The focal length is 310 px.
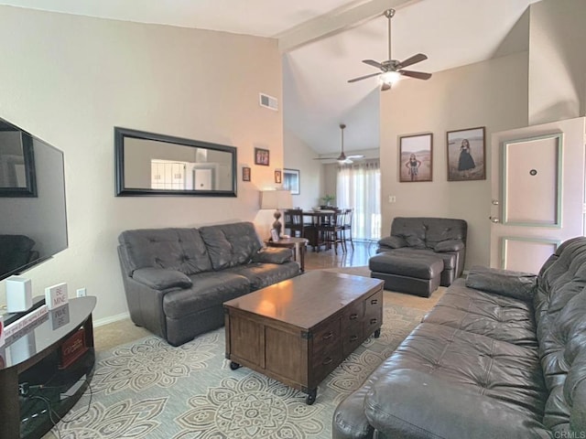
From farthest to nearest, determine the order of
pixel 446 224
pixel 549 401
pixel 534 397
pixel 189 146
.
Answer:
pixel 446 224
pixel 189 146
pixel 534 397
pixel 549 401

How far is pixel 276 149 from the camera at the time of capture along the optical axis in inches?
195

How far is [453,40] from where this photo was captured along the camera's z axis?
164 inches

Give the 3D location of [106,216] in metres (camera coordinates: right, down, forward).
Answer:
(-1.84, -0.03, 3.04)

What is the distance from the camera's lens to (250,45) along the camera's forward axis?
4383mm

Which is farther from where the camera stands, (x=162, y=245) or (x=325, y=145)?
(x=325, y=145)

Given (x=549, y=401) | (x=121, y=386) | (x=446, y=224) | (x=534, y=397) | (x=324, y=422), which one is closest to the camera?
(x=549, y=401)

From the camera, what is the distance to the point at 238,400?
6.07ft

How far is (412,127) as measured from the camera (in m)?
5.24

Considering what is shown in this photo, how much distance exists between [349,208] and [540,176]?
5917 mm

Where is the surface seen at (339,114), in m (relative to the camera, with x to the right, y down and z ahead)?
(1.05, -2.39, 6.99)

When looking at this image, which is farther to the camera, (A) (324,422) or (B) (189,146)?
(B) (189,146)

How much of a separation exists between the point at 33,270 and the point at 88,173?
96 centimetres

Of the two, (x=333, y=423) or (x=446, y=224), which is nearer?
(x=333, y=423)

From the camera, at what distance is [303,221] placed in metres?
7.66

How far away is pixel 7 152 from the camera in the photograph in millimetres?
1739

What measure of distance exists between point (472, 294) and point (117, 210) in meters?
3.32

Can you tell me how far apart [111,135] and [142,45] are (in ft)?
3.42

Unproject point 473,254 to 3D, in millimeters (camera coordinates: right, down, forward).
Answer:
(2807, 547, 4770)

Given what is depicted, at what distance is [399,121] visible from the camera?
5.38 meters

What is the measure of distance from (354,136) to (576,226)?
5.55 m

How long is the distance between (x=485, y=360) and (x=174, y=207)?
3230 millimetres

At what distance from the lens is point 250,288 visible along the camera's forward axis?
121 inches
